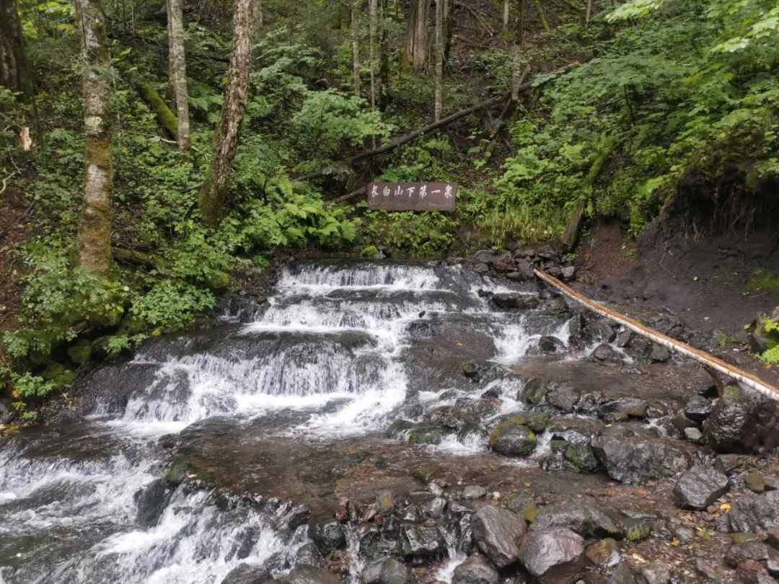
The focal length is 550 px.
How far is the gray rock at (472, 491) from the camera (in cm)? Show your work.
Edges: (462, 492), (486, 492)
Actual size ~ 23.7 cm
Apparent size = 486 - 462 = 24 px
Depth = focal length * actual size / apparent size = 550 * 23.7 / 24 = 543.1 cm
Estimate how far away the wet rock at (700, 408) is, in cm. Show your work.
Edges: (701, 395), (692, 420)
Actual size ~ 30.4 cm
Apparent size = sqrt((701 - 692)**2 + (420 - 395)**2) = 27 px
Depth = focal length * actual size / apparent size = 550 * 30.4 / 27 = 619.3 cm
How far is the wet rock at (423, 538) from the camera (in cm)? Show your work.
Edges: (402, 541), (445, 541)
Actual size ~ 37.0 cm
Apparent size = 445 - 402 = 43 px
Depth = focal length * actual size / apparent size = 550 * 37.0 / 43 = 473.3 cm
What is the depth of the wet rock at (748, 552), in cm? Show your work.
Edges: (723, 558), (767, 547)
Actual size ~ 33.9 cm
Apparent size = sqrt((767 - 723)**2 + (558 - 547)**2) = 45 px
Depth = focal length * actual size / apparent size = 550 * 33.9 / 45 = 414.3 cm
